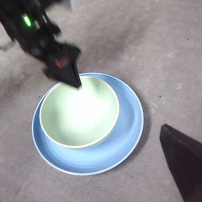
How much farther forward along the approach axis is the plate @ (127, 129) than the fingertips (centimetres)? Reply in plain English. Along where the gripper points, the separation between its tips and the plate @ (127, 129) is 25.4 cm.
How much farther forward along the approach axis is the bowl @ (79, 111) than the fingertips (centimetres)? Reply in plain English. Along where the gripper points, the separation between its tips and the bowl @ (79, 111) is 29.0 cm.
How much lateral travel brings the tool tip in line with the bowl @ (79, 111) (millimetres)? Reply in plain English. The left/right displacement of the bowl @ (79, 111) relative to the tool tip is 12 mm to the right.
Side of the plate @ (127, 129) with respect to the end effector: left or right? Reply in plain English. With the gripper as reference, the plate @ (127, 129) sits to the right.
